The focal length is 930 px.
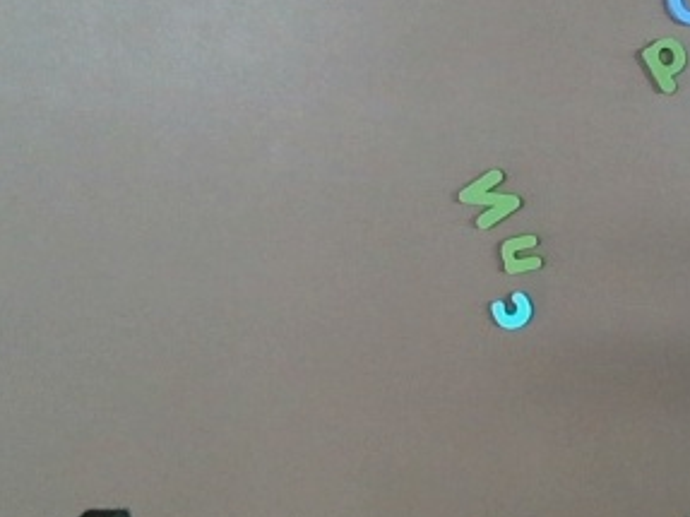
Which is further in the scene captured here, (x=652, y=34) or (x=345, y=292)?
(x=345, y=292)

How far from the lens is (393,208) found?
615 mm

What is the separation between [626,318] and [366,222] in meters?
0.185

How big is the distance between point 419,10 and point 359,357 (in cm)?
23.2

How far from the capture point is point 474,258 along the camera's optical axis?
0.614m

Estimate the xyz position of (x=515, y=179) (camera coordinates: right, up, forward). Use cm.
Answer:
(11.3, 5.2, 60.3)

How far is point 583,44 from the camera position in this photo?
0.584 meters

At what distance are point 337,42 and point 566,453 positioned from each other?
315mm

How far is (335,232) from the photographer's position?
0.622 meters

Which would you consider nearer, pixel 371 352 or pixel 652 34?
pixel 652 34

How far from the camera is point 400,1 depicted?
59.3 cm

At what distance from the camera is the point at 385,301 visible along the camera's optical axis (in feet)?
2.051

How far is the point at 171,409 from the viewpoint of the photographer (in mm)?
654

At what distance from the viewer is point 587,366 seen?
0.617m

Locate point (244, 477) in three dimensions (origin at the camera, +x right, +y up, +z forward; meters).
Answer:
(-0.066, -0.148, 0.656)

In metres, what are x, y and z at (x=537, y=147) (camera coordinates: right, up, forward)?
(0.126, 0.072, 0.598)

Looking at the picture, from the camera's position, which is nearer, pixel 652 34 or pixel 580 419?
pixel 652 34

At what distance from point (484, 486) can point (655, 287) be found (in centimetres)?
17.9

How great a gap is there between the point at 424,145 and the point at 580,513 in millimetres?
274

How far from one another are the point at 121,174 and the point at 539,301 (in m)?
0.288

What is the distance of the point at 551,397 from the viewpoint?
62.3 centimetres
